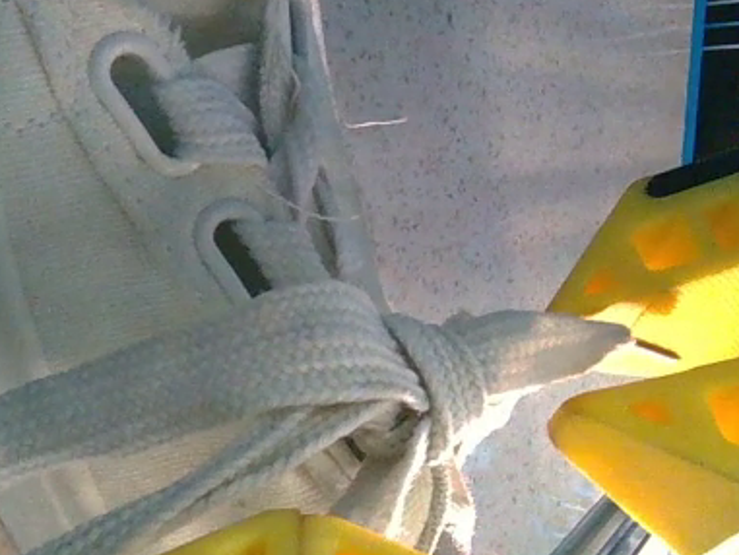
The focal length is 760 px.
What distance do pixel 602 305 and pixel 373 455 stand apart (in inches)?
2.17

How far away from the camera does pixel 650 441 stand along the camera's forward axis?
13.0cm

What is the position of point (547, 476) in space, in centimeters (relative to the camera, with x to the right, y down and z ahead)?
(10.1, 11.4, 44.5)

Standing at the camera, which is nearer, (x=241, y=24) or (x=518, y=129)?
(x=241, y=24)

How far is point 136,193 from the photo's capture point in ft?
0.383

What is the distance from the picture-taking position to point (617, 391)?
13.6cm

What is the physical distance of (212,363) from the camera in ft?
0.325

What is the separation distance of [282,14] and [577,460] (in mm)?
97

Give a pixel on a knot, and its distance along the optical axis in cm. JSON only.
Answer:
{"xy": [429, 369], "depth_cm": 11.6}

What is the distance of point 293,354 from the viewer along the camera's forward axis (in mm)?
103

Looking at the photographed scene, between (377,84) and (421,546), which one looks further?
(377,84)

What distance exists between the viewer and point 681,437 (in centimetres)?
12.9

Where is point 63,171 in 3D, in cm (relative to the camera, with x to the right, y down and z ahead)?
(-4.7, -1.6, 11.1)

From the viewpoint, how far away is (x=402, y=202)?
0.280m

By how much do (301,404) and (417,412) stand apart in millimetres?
22

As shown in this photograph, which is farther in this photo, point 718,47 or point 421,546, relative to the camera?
point 718,47

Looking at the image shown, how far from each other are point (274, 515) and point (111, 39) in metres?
0.074

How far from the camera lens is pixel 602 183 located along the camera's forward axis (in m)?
0.468
